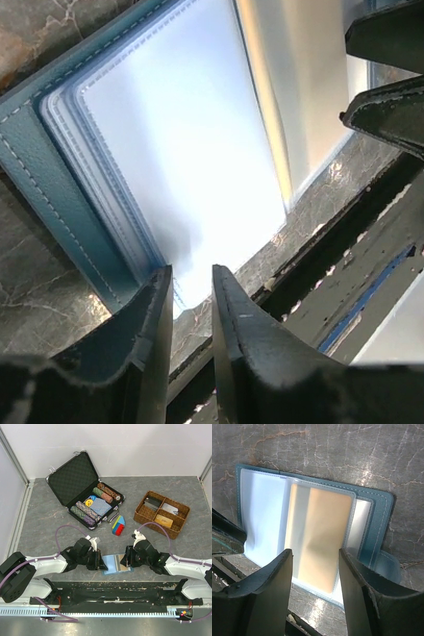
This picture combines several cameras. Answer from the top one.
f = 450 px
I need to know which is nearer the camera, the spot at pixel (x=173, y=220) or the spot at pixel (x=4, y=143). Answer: That's the spot at pixel (x=4, y=143).
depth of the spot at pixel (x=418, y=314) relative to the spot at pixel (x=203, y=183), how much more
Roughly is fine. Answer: 30 centimetres farther.
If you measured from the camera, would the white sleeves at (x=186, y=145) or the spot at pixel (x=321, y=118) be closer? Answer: Should be the white sleeves at (x=186, y=145).
